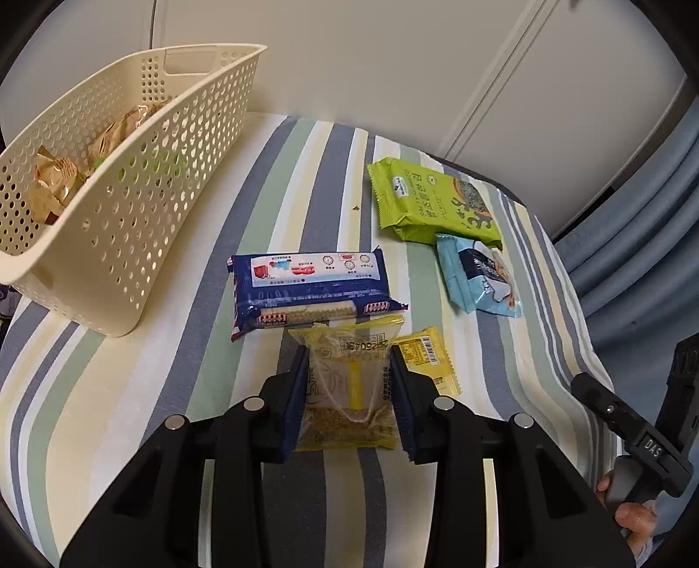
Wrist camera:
Give me the range from the camera to the spot at 464,269. -> 20.9 cm.
Verify: the spot at 391,442 has smaller depth from the camera than the spot at 463,373. Return a boolean. -> True
Tell me how far into the scene the spot at 446,230 sits, measured from the camera. -> 22.5 cm.
farther from camera: the spot at 153,211 or the spot at 143,176? -> The spot at 153,211.
i need the depth for the spot at 320,437 -> 10.8 cm.
How much distance lies between the spot at 446,230 and the spot at 464,269, point to point? -> 4.0 cm.
